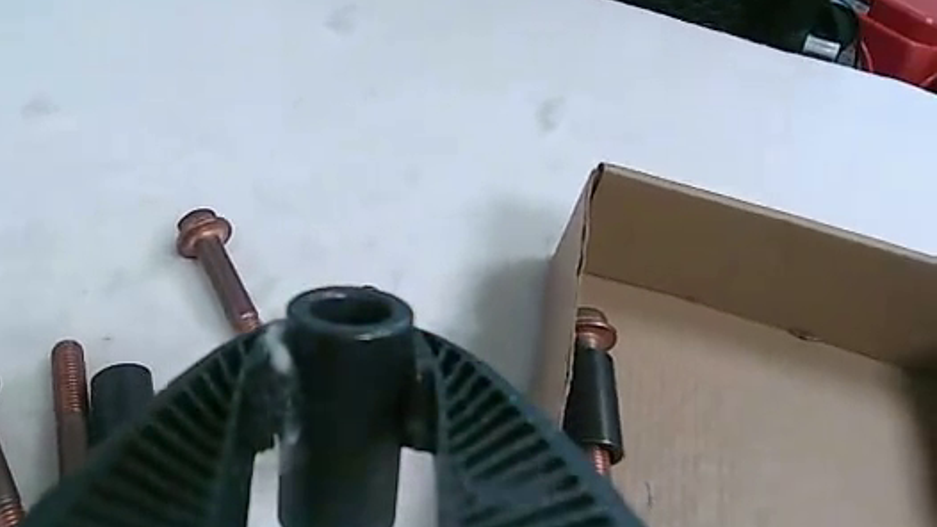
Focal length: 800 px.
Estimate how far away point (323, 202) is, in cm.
31.6
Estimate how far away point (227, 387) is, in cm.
10.9
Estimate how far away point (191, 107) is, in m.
0.344
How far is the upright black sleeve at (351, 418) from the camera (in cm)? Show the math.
Real size ≈ 1.9 cm
Edges: (286, 418), (413, 419)
Apparent size = √((413 − 286)² + (419 − 418)²) = 127 px
Depth = focal length × real size / apparent size = 800 × 1.9 / 127 = 12.0 cm
